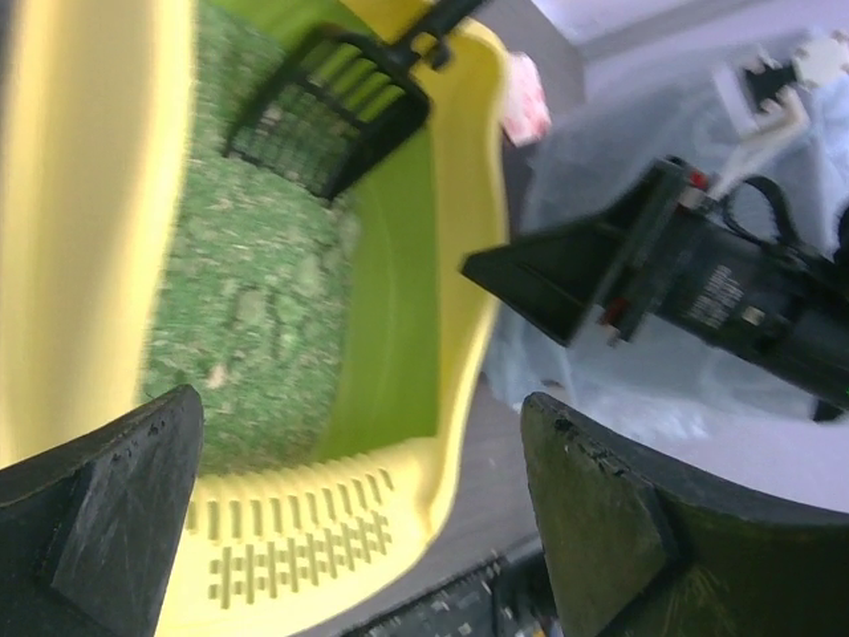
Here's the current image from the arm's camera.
In image coordinates, is the end effector's position left of the handle at (402,47)? (Y/N)
Y

Determine whether the shallow yellow plastic litter box at (308,534) lies to the left or right of the gripper fingers in image coordinates.
left

